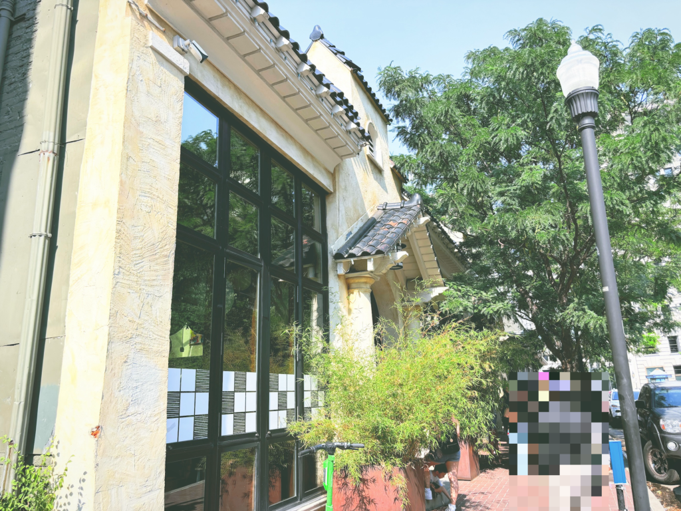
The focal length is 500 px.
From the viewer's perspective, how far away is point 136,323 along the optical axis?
3.97 m

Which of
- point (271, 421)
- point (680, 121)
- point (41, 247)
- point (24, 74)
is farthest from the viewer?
point (680, 121)

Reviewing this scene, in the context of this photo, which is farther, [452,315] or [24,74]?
[452,315]

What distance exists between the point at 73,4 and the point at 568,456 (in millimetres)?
5738

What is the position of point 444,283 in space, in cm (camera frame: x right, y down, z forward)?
(245, 65, 1181)

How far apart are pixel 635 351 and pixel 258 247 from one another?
40.8 ft

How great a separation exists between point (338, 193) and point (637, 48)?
8186 mm

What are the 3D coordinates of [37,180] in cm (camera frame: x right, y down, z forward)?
(-262, -65, 434)

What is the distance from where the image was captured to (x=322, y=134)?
7938mm

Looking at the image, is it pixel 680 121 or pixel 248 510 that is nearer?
pixel 248 510

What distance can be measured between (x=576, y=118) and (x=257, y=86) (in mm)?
3837

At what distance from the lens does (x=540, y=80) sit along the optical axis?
10.8 metres

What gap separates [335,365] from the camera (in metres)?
6.20

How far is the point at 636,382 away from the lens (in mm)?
54938

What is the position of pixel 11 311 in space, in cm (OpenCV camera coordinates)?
(-272, 46, 415)

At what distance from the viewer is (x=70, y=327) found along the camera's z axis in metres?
3.86

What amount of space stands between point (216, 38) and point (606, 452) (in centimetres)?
537

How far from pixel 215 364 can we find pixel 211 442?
76 cm

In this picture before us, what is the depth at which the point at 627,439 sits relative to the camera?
4.28 meters

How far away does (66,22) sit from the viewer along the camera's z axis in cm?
469

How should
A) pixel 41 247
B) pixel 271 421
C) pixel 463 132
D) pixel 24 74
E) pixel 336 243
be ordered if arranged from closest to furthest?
pixel 41 247 → pixel 24 74 → pixel 271 421 → pixel 336 243 → pixel 463 132

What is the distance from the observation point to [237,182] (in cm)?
613
